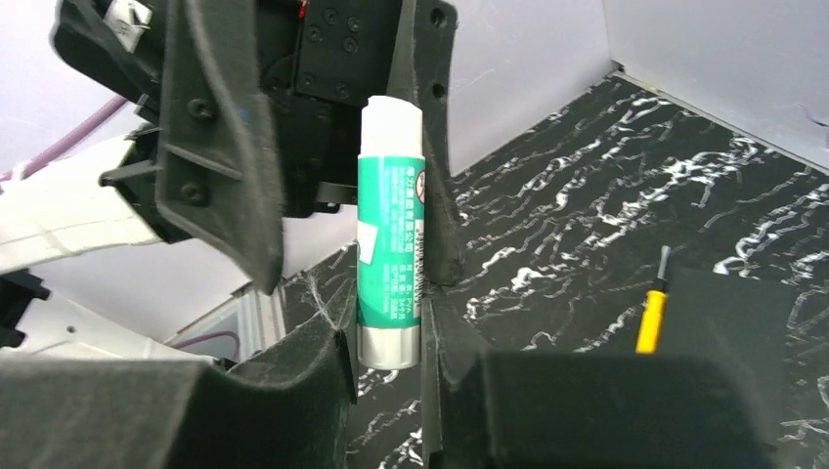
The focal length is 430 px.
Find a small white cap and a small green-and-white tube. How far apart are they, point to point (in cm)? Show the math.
Small white cap: at (392, 116), depth ≈ 11.6 cm
Small green-and-white tube: at (392, 161), depth ≈ 11.5 cm
Gap in the image plane ≈ 1.2 cm
Depth gap = 11.6 − 11.5 = 0.1 cm
Total distance = √(gap in the image plane² + depth gap²) = √(1.2² + 0.1²) = 1.2 cm
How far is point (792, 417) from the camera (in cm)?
36.6
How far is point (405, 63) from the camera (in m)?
0.17
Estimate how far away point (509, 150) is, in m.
0.73
